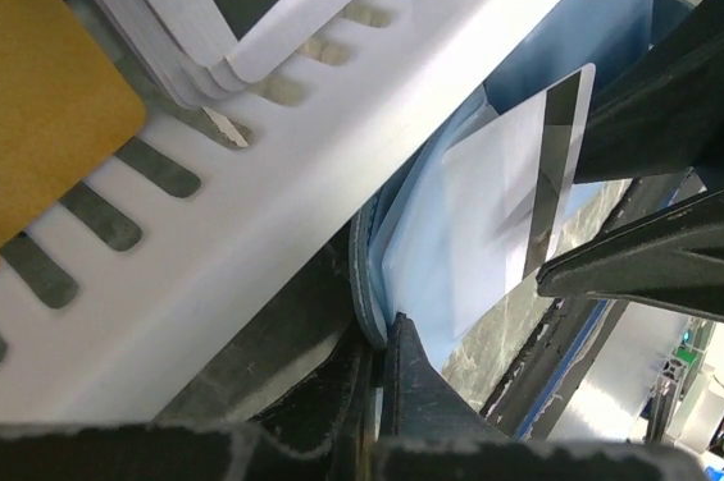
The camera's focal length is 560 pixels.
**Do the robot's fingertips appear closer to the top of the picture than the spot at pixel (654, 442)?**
yes

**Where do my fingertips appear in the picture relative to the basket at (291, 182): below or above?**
below

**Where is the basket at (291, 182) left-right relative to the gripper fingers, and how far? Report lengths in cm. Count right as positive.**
-0.8

